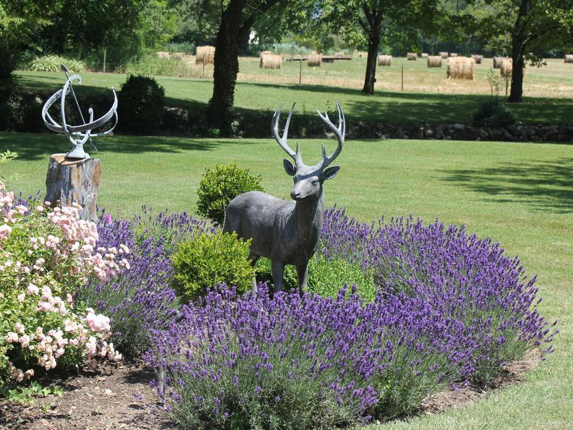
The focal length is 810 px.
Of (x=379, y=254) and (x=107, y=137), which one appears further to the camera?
(x=107, y=137)

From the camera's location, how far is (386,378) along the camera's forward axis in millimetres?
6415

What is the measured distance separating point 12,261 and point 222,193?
5.42m

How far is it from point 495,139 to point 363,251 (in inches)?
949

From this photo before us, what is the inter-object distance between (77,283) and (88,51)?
48.4 meters

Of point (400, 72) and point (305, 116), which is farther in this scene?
point (400, 72)

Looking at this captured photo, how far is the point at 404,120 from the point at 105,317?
94.3 ft

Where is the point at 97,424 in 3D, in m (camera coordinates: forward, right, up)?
(6.15, -1.43, -1.59)

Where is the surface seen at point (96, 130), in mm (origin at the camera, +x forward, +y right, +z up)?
(26086, -6124, 2732)

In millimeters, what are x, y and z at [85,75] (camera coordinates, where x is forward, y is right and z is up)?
(43726, -10863, 7547)

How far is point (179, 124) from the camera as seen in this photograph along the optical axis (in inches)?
1167

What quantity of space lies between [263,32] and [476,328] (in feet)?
145

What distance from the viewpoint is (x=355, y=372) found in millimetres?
6226

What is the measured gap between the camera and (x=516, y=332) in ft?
24.7

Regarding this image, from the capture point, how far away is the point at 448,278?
860cm

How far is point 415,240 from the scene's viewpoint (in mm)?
9918

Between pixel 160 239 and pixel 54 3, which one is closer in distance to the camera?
pixel 160 239

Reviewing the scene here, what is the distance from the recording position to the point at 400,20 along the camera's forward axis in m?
42.4

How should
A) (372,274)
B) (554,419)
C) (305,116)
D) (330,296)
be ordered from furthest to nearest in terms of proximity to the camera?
(305,116)
(372,274)
(330,296)
(554,419)

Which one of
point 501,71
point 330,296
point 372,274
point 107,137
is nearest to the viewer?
point 330,296

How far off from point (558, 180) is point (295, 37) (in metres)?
55.4

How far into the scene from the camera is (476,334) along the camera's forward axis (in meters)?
7.30

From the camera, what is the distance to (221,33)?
95.4ft
